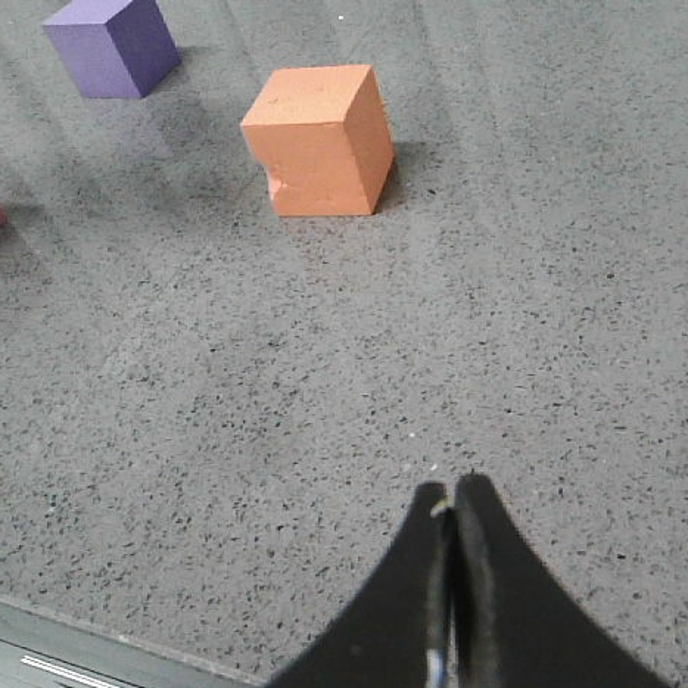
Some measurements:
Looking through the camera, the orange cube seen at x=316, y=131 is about 383 millimetres away.
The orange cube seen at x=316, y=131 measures 85 millimetres across.
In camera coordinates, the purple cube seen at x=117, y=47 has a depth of 542 millimetres.
